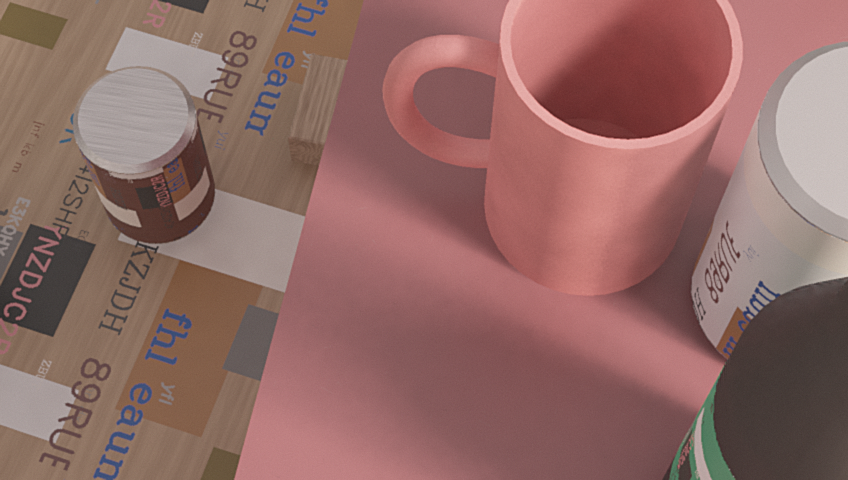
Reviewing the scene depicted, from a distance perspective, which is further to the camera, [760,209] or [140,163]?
[140,163]

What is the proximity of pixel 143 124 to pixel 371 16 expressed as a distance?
36.6 centimetres

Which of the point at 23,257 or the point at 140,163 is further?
the point at 23,257

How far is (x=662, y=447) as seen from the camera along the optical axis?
0.517 metres

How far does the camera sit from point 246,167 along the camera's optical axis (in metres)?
1.033

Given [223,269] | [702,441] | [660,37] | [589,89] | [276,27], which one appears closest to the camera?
[702,441]

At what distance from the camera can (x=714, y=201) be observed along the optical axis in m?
0.556

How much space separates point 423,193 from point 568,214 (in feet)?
0.280

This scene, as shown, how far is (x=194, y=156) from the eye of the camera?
94.2cm

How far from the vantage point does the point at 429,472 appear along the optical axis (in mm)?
513

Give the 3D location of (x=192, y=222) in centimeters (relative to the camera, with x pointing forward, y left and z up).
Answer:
(99.7, 15.0, 1.1)

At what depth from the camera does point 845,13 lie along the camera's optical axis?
0.589 metres

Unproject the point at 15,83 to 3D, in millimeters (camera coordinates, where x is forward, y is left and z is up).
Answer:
(1059, 282, 108)

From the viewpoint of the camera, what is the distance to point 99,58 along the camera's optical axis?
106.7cm

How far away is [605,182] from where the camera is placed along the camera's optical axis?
46.0 cm

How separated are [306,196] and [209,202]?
2.56 inches

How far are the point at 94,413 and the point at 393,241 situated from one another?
46.9 centimetres

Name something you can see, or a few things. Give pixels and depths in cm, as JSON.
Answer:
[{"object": "can", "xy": [145, 153], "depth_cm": 91.3}]
